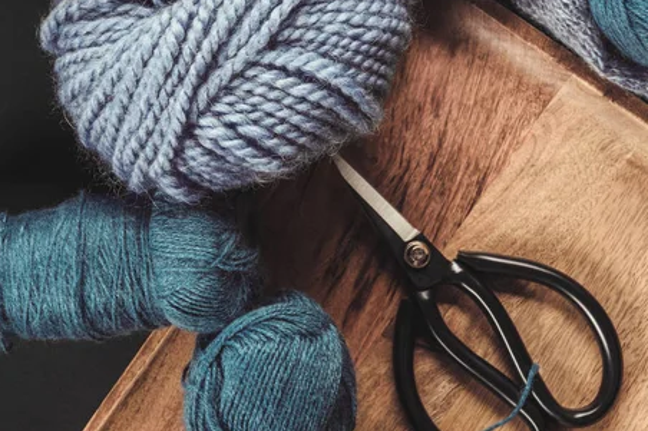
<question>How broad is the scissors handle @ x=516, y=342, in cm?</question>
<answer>4.6 cm.</answer>
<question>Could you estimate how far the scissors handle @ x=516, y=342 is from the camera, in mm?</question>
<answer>624 mm.</answer>
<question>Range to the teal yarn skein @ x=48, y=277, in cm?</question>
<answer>58.2 cm.</answer>
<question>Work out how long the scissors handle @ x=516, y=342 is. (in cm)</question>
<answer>9.3 cm.</answer>
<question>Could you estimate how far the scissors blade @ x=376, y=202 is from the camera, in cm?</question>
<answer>62.9 cm.</answer>
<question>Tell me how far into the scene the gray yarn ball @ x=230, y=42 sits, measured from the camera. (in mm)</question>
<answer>545 mm.</answer>
